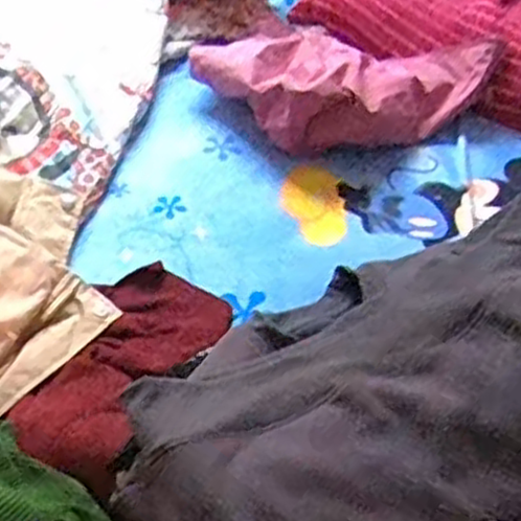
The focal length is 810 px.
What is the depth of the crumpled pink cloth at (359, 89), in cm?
101.9
